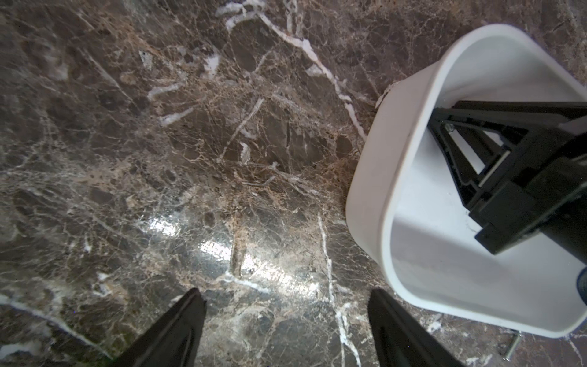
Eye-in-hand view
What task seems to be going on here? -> A black mechanical gripper is reaching into a container, perhaps to pick something up, put something down or move the container.
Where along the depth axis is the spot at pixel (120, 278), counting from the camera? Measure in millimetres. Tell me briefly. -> The depth of the spot at pixel (120, 278) is 147 millimeters.
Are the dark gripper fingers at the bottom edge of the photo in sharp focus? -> No, the fingers at the bottom edge are blurry.
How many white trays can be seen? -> There is one white tray.
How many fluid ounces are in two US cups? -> 16 fluid ounces
